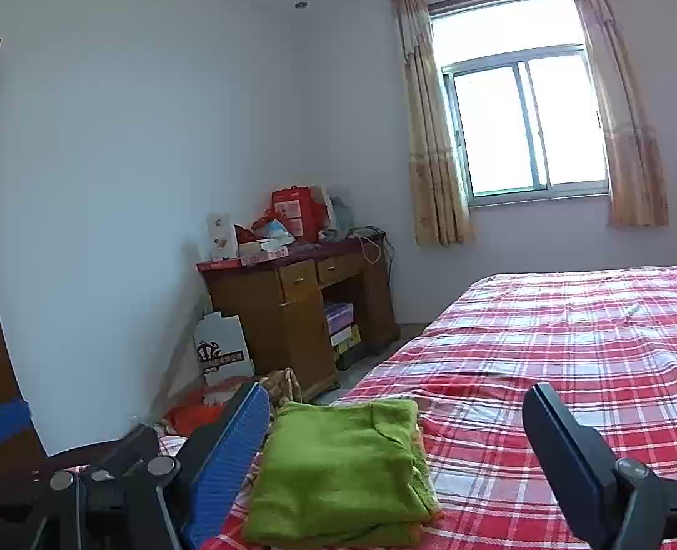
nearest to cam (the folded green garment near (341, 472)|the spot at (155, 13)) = folded green garment near (341, 472)
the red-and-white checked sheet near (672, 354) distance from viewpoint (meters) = 0.5
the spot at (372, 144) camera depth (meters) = 2.6
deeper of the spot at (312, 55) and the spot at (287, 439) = spot at (312, 55)
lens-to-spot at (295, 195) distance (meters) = 2.4
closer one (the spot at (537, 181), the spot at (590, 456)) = spot at (590, 456)
